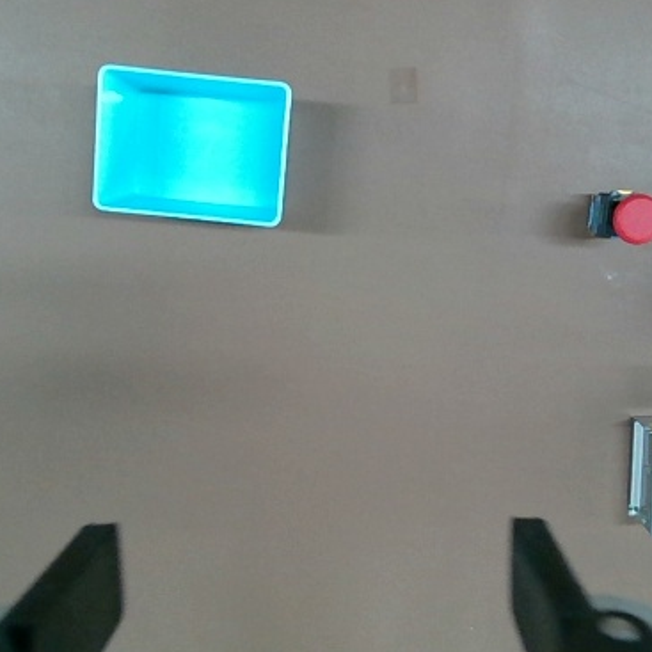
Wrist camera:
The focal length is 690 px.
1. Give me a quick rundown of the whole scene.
A mostly bare brownish-grey surface seen from above, with an empty bright blue rectangular bin at the upper left and a red-capped button at the right edge. Part of a metallic object is cut off lower on the right side. Two dark gripper fingers show at the bottom corners.
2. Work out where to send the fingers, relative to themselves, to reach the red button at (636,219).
8.6 in right, then 3.0 in up, then 14.5 in forward.
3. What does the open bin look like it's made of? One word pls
Plastic
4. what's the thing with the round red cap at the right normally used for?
It looks like a push button, normally pressed to stop or switch a machine.
